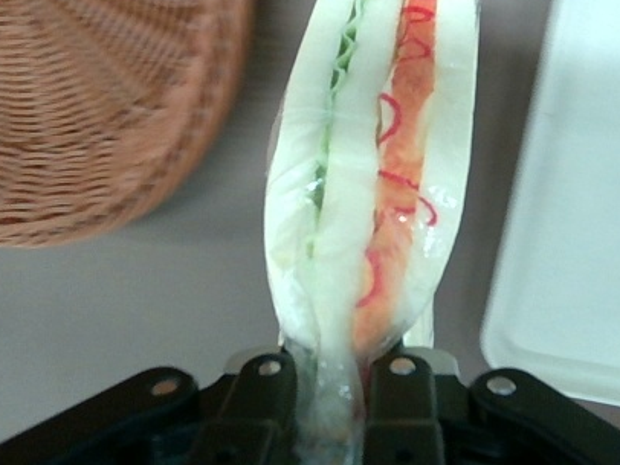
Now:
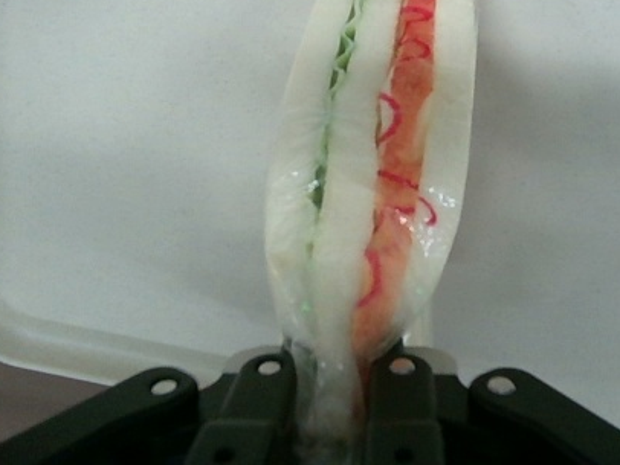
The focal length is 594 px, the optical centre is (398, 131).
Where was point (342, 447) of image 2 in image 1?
moved
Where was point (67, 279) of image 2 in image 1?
[567, 324]
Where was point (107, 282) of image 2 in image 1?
[598, 326]
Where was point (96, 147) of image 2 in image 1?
[615, 228]
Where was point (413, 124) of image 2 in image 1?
moved
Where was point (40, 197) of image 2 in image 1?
[560, 265]
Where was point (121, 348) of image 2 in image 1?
[598, 375]
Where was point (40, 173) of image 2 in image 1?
[564, 247]
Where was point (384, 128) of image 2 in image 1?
moved
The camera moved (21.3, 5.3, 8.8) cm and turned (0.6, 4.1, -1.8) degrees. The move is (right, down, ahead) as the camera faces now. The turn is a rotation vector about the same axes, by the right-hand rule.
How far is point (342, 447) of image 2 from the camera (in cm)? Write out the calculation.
Same point in image 1: it moved, so can't triangulate
Depth ≈ 11.7 cm
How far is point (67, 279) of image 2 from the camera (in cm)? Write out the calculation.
Same point in image 1: (567, 324)
Lens distortion: small
Without the rotation = (567, 324) rotated by (-0.6, -4.1, 1.8) degrees = (516, 332)
Parallax in x = 516 - 67 = 449 px
Pixels from centre = 516 - 398 = 118 px
Depth = (focal length · move right - pixels from centre · move ahead) / parallax = (594 · 21.3 - 118 · 8.8) / 449 = (12652.2 - 1038.4) / 449 = 11613.8 / 449 = 25.9 cm
